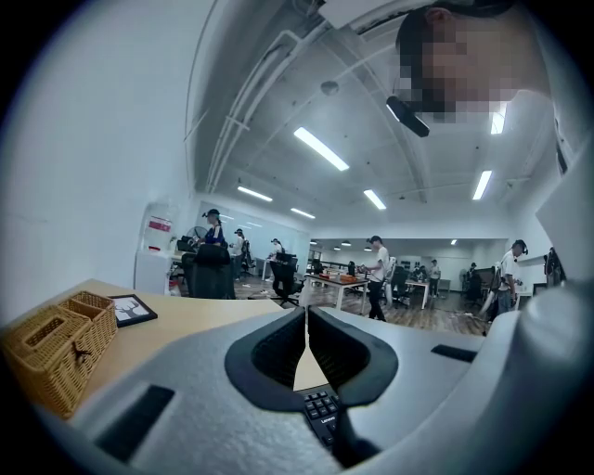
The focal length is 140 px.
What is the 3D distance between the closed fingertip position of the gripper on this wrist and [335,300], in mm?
3870

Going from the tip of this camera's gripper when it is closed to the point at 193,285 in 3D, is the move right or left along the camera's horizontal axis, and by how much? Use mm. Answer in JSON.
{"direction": "left", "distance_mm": 889}

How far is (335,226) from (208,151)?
491.2 centimetres

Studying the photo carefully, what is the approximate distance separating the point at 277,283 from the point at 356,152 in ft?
10.97

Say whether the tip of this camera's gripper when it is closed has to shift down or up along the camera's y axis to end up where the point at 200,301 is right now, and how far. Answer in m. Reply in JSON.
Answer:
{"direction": "down", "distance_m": 0.254}

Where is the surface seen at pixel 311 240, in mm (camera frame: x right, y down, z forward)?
(438, 121, 5882)

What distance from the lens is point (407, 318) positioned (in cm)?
243.4

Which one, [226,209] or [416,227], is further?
[226,209]

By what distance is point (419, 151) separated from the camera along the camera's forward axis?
201.0cm

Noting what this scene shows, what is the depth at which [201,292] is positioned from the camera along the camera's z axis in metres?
1.00

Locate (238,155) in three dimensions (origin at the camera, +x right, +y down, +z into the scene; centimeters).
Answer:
(-185.2, -243.6, 358.4)

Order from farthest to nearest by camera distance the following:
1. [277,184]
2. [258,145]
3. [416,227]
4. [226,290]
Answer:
[277,184]
[416,227]
[258,145]
[226,290]

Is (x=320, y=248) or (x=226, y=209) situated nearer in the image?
(x=226, y=209)

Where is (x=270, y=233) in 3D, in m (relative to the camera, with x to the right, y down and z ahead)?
(-1.165, -0.175, 5.292)

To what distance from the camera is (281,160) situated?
3.69 m

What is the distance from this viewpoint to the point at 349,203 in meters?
5.21

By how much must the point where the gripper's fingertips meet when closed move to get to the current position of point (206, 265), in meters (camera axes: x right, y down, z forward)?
(-0.850, 0.196, 0.993)

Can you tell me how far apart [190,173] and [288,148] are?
2.34 meters

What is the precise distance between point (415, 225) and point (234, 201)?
20.397 feet

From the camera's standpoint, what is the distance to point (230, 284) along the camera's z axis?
124.8 centimetres

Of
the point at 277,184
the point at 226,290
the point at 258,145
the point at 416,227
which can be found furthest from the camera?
the point at 277,184

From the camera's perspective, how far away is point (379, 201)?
334.1 centimetres

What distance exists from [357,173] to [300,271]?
4.29 metres

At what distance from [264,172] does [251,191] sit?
2.708 ft

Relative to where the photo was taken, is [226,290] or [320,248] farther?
[320,248]

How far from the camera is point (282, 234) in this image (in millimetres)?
5497

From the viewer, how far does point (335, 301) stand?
332.4 centimetres
